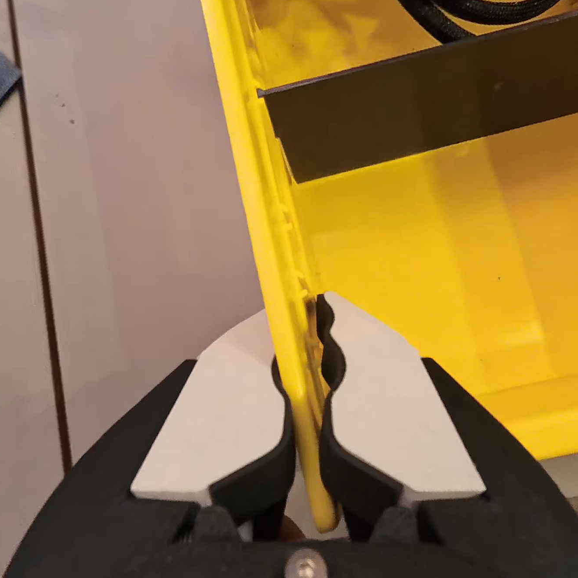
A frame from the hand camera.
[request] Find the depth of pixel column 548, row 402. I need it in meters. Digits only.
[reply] 0.135
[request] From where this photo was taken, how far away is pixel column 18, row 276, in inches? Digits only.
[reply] 9.0
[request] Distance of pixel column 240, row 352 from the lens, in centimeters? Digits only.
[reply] 9.6
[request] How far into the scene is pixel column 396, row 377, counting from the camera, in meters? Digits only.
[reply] 0.084
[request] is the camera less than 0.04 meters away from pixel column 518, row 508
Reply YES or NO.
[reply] NO
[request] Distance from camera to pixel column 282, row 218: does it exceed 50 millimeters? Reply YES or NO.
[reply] YES
